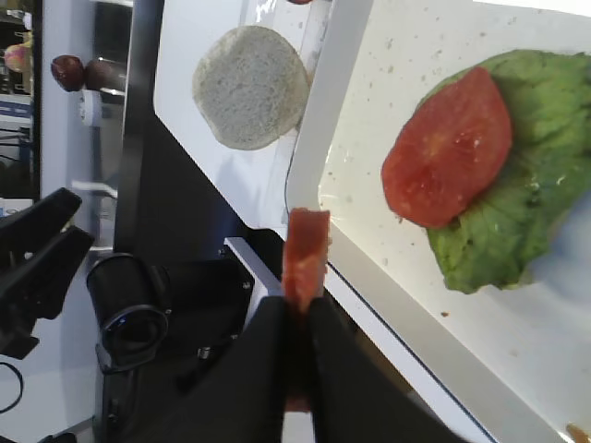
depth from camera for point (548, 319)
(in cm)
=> 19.9 cm.
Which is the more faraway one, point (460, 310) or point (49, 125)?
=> Point (49, 125).
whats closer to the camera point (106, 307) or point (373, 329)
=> Point (373, 329).
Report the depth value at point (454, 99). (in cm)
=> 20.3 cm.
